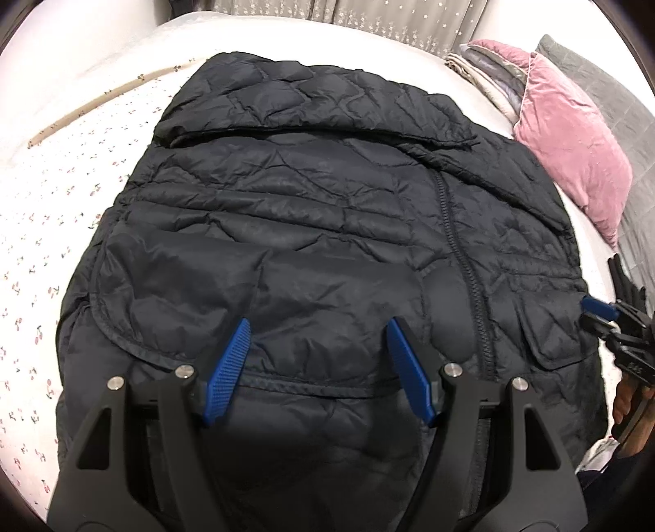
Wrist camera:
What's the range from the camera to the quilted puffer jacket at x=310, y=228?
Roughly 16.0 cm from the viewpoint.
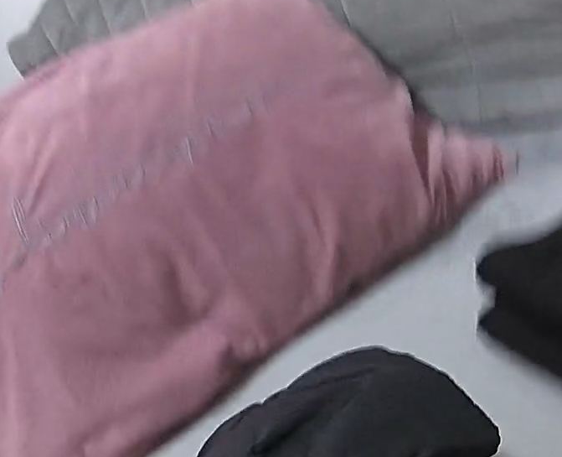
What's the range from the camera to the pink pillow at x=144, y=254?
Roughly 36.0 cm from the viewpoint.
